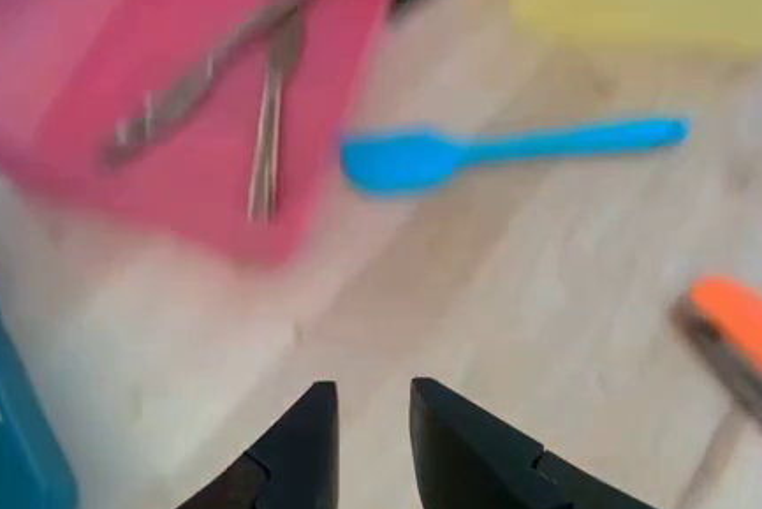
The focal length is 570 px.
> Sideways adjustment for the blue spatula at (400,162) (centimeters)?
3.6 centimeters right
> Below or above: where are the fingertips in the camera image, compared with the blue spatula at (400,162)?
below
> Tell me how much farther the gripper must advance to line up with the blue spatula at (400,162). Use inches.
about 9.1 inches
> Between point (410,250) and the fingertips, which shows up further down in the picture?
the fingertips
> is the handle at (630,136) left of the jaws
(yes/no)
no
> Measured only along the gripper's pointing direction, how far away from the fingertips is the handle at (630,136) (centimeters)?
about 24.7 centimeters
